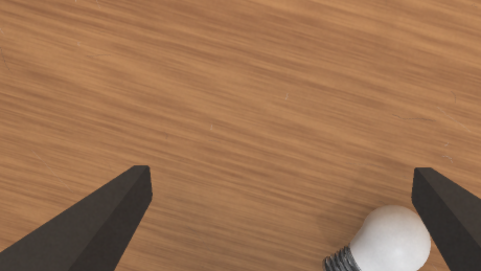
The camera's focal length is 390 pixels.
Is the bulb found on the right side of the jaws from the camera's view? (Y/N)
Y.
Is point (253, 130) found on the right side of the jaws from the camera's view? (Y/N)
N.
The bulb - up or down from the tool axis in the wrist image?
Down.
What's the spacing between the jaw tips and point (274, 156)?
50 mm.
